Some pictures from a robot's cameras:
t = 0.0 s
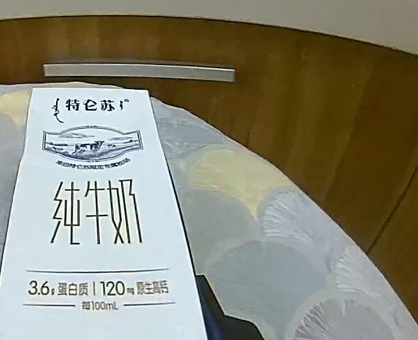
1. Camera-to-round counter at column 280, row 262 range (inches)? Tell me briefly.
Around 7.2 inches.
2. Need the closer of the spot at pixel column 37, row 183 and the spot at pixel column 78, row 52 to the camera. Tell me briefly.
the spot at pixel column 37, row 183
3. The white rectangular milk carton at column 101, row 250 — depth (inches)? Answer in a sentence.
The camera is 4.1 inches from the white rectangular milk carton at column 101, row 250.
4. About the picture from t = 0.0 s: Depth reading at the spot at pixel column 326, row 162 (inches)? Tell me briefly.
Around 14.6 inches.
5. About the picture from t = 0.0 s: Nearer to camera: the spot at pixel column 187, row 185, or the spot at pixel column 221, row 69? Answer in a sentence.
The spot at pixel column 187, row 185 is in front.
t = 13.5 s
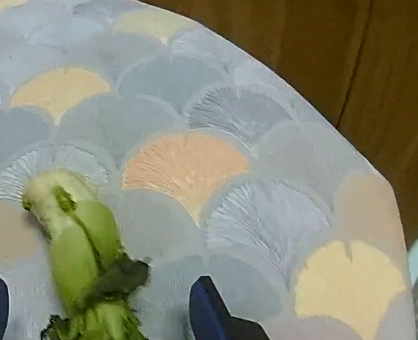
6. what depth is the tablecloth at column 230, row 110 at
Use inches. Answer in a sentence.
I'd say 8.2 inches.
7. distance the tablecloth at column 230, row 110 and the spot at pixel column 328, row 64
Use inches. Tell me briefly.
Looks like 11.1 inches.
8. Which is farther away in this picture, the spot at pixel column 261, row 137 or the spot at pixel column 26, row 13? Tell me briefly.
The spot at pixel column 26, row 13, I'd say.
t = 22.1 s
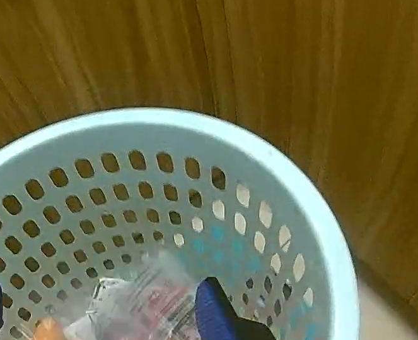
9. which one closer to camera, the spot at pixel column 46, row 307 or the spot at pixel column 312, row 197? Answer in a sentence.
The spot at pixel column 312, row 197 is nearer.
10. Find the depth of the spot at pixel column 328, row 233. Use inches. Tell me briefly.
Somewhere near 7.4 inches.
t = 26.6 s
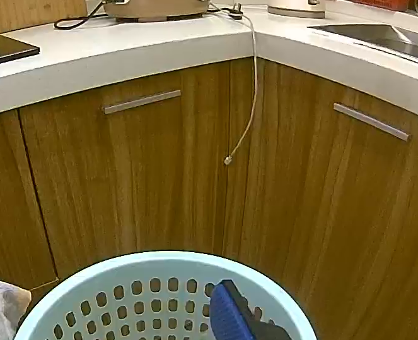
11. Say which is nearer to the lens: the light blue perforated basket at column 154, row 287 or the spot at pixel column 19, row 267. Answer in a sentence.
It looks like the light blue perforated basket at column 154, row 287 is nearer.
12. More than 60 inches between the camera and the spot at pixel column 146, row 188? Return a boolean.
false
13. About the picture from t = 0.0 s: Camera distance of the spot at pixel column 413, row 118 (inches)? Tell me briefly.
Looks like 13.5 inches.
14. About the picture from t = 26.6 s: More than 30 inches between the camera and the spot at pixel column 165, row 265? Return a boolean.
false
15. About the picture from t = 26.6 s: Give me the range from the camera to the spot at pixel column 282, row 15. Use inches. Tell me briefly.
Roughly 36.7 inches from the viewpoint.
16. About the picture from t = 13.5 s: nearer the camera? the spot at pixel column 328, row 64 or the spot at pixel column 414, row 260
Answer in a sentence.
The spot at pixel column 414, row 260 sits closer.
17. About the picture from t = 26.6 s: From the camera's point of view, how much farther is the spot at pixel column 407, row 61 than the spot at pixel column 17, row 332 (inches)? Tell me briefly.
10.4 inches, approximately.
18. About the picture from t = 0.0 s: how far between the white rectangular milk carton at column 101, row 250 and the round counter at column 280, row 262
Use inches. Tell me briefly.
~4.1 inches
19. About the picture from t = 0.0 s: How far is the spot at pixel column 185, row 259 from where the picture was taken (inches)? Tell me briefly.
Somewhere near 4.3 inches.
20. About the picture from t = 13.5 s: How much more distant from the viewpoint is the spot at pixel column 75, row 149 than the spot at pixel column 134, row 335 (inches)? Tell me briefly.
About 2.8 inches further away.
